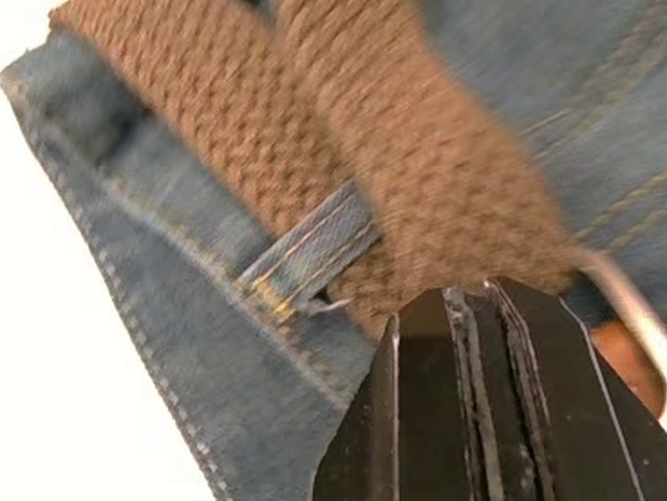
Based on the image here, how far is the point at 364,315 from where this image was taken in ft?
0.418

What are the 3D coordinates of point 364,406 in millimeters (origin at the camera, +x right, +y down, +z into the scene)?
(3, 15, 69)

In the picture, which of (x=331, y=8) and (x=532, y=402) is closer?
(x=532, y=402)

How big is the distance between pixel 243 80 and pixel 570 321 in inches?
3.56

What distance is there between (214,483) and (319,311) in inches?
1.51

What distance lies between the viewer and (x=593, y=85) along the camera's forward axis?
15.8 centimetres

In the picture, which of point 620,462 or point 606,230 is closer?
point 620,462

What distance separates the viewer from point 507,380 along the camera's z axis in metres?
0.068

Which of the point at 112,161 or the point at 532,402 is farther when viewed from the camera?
the point at 112,161

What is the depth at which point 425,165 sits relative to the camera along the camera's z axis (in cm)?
10.9

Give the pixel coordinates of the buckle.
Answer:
[648, 344]

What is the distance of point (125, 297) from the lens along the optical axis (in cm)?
16.3

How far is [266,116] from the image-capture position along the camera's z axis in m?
0.137

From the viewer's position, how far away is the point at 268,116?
5.38 inches

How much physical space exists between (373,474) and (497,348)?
0.020m

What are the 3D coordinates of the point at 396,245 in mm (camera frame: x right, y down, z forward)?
(10, -1, 110)

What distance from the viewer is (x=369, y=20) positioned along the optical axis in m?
0.114

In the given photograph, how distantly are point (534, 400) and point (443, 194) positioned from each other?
0.157 ft
